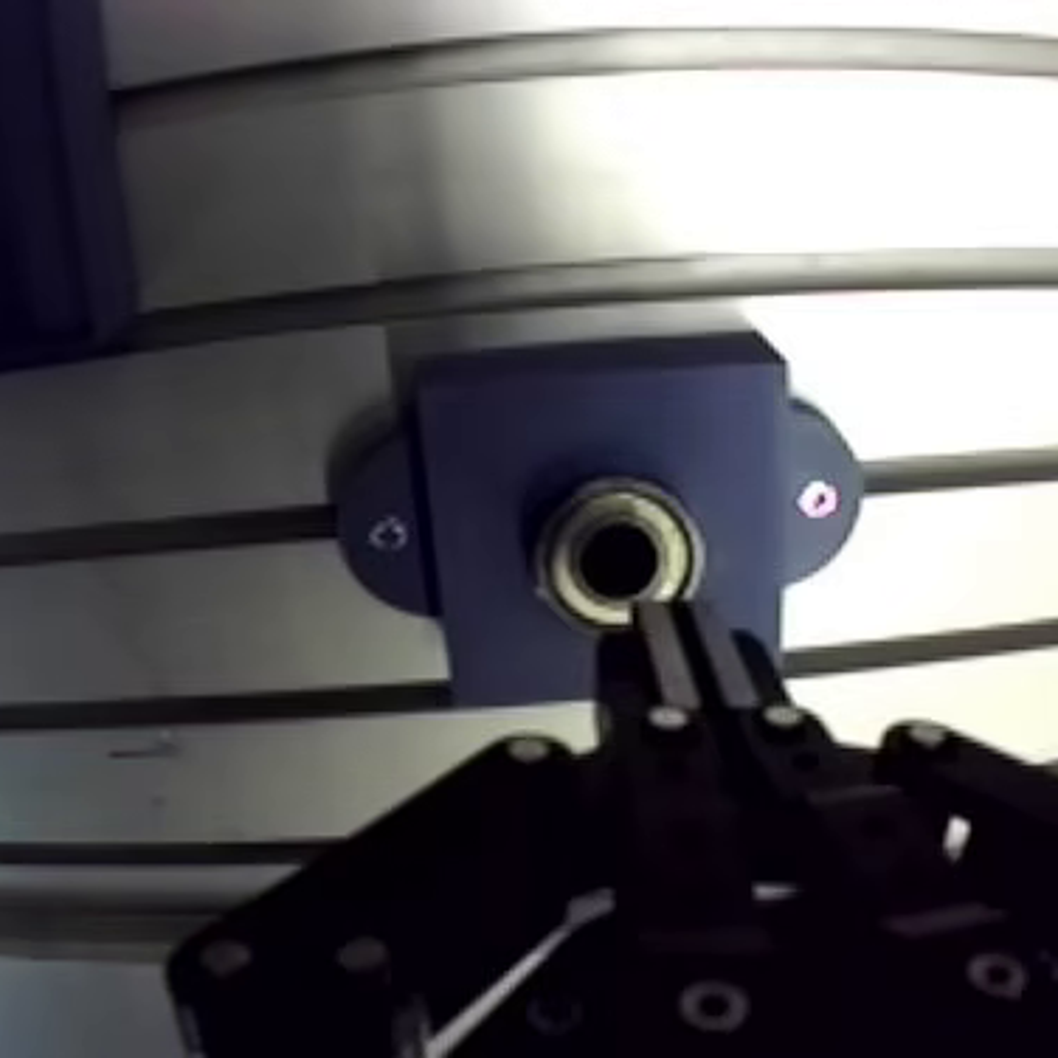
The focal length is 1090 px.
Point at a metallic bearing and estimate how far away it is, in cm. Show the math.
Pixel: (620, 541)
Endpoints: (540, 587), (687, 516)
Size in the image = √((687 − 540)² + (587 − 516)²) = 163 px
True size ≈ 3.3 cm
Distance = focal length × true size ÷ size in the image = 1090 × 3.3 ÷ 163 = 22.1 cm
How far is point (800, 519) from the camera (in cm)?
23.6
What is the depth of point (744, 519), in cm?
22.1
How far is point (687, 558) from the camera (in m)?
0.218
